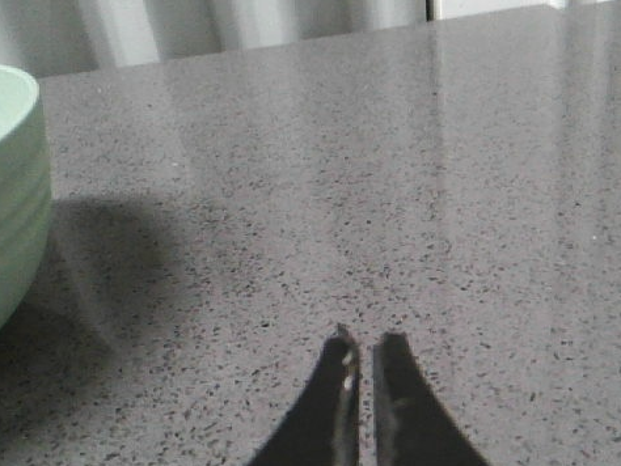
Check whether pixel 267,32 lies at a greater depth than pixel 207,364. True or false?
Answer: True.
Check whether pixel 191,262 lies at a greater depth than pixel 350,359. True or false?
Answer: True.
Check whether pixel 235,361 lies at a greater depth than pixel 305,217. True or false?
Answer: False.
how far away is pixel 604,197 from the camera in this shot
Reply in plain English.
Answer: Pixel 604,197 has a depth from the camera of 0.310 m.
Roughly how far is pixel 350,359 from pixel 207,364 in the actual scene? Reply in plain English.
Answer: The Euclidean distance from pixel 350,359 to pixel 207,364 measures 0.161 m.
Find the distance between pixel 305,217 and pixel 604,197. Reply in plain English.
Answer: Measured point to point, pixel 305,217 and pixel 604,197 are 0.151 m apart.
